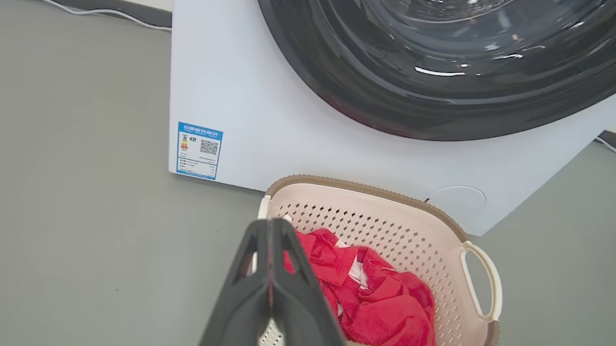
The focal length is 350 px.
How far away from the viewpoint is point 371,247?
57.6cm

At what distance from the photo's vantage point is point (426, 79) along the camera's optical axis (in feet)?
1.48

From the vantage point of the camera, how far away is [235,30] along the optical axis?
0.42m

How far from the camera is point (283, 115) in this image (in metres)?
0.50

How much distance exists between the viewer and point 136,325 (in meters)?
0.41

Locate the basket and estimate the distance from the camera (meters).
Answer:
[392, 223], 0.551 meters

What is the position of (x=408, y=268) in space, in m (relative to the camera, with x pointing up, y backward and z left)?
(-0.152, -0.566, -0.158)

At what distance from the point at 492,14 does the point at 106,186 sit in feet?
1.86

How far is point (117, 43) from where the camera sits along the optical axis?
80.6 cm

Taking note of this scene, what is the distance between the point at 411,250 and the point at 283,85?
315 mm

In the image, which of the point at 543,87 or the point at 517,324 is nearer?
the point at 543,87

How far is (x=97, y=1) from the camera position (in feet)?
2.67

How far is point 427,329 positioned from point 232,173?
36.4 centimetres

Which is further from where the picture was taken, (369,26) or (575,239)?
(575,239)

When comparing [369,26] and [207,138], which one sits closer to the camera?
[369,26]

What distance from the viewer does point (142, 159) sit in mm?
593

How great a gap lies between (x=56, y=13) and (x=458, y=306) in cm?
103.3

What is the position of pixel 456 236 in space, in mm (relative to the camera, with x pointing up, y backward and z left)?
(-90, -512, -207)
